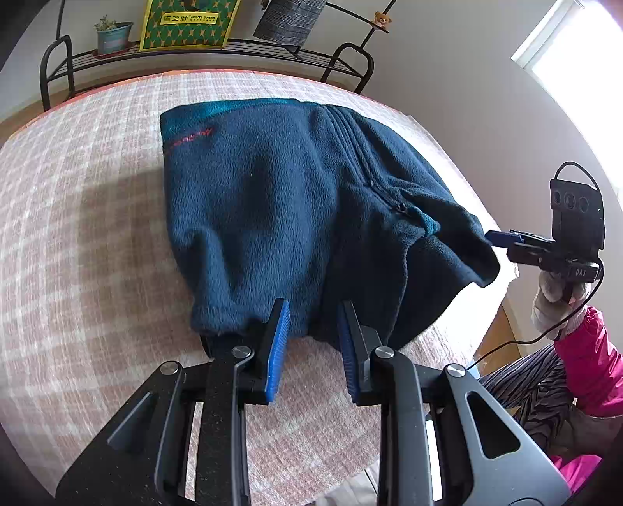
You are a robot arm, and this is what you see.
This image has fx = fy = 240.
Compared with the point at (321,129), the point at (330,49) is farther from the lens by 97.4 cm.
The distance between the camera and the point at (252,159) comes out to 15.4 cm.
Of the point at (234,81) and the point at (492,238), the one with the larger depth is the point at (234,81).
